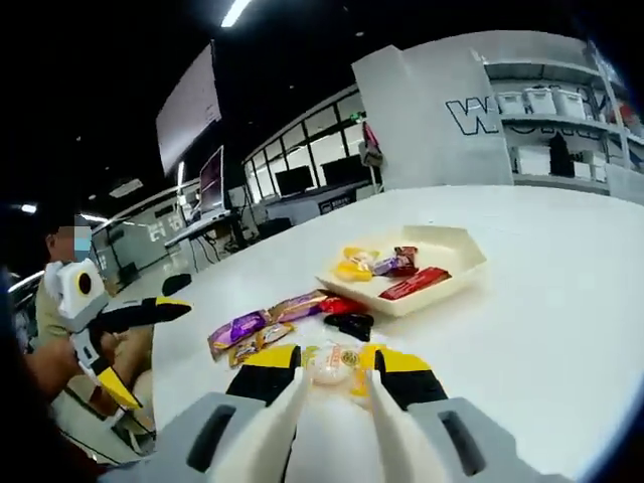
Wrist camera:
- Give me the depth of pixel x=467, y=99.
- About 160.1 cm from the camera.
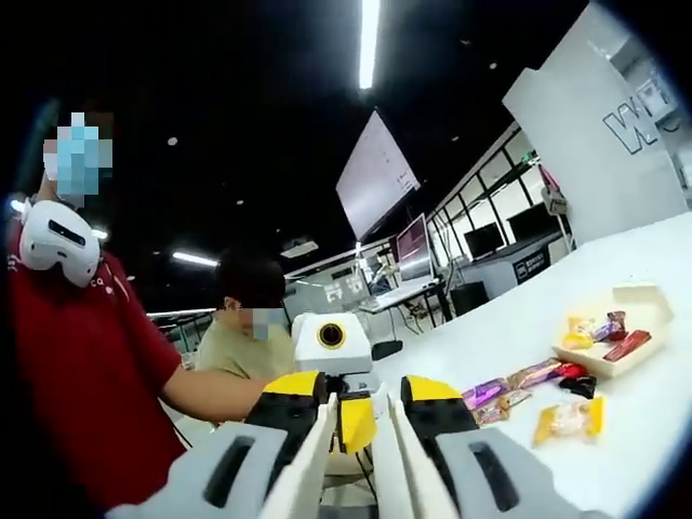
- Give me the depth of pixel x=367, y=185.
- About 93.0 cm from the camera.
